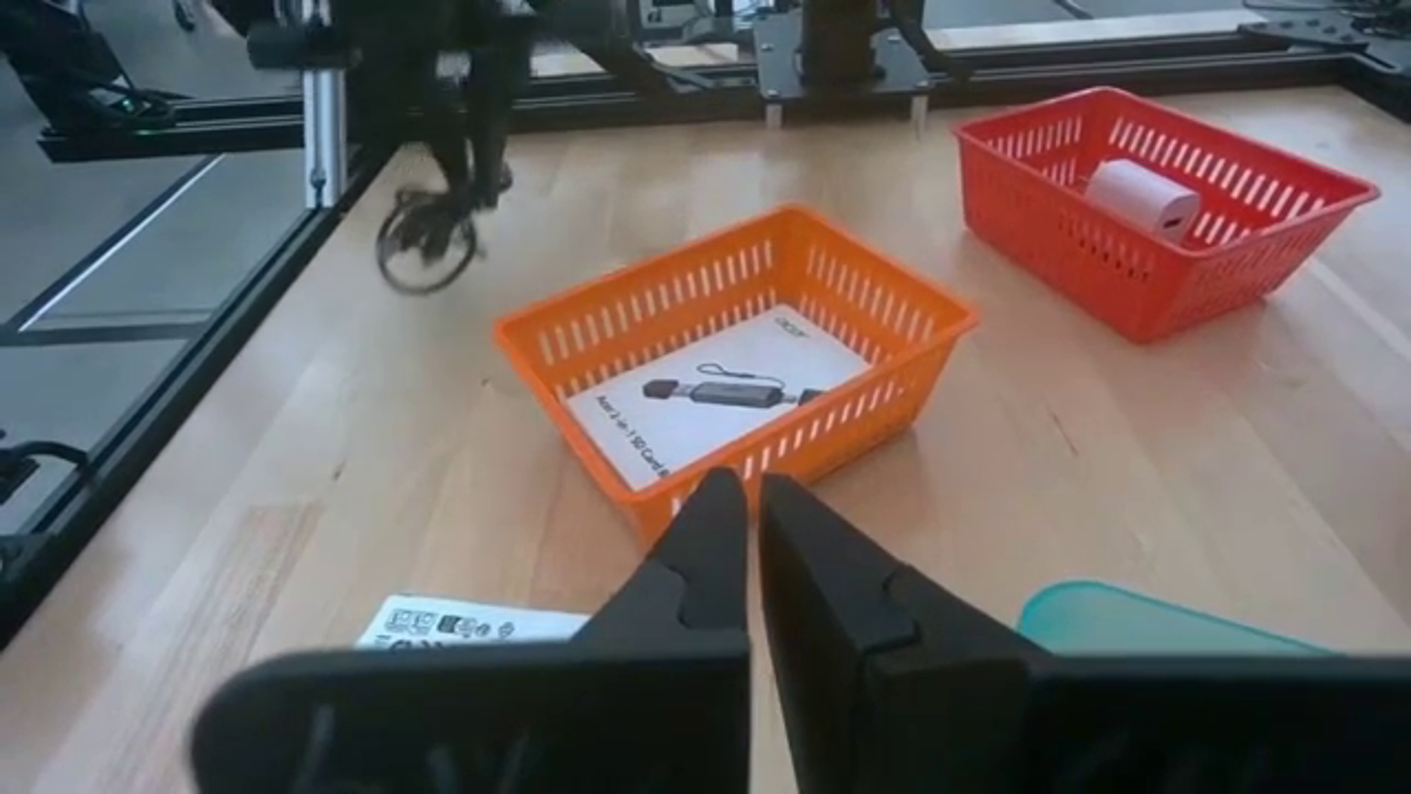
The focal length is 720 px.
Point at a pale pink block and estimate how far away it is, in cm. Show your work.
Pixel: (1143, 199)
Endpoints: (1095, 174), (1189, 221)
Size in pixels = sqrt((1189 - 1095)**2 + (221 - 174)**2) = 105 px
Actual size ~ 5.0 cm
Distance from the camera = focal length * actual size / size in pixels = 720 * 5.0 / 105 = 34.3 cm
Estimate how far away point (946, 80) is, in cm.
54.1
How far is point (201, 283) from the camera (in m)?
1.865
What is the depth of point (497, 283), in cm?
40.3
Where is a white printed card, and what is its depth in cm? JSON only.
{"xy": [717, 398], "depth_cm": 29.6}
